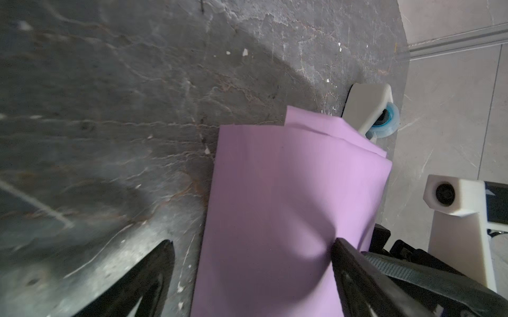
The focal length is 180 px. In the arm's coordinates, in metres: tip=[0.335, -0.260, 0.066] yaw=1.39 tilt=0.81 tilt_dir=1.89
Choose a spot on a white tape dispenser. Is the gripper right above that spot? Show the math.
White tape dispenser: pixel (368, 110)
Spot straight below the gripper: (212, 223)
Error right in the image ≈ 0.231 m
Error up in the image ≈ 0.085 m
Image right, in the arm's axes = (cos(yaw), sin(yaw)) = (cos(1.39), sin(1.39)) = (0.180, 0.984)
Image up, in the arm's axes = (-sin(yaw), cos(yaw)) = (-0.984, 0.180)
Move = error right × image right + error up × image up = 0.231 × (0.180, 0.984) + 0.085 × (-0.984, 0.180) = (-0.042, 0.243) m
New position = tip + move = (0.335, -0.260) + (-0.042, 0.243) = (0.293, -0.017) m
Length of the move = √((-0.042)² + 0.243²) = 0.247 m
Lined up (within 0.02 m)? 0.247 ≥ 0.02, so no
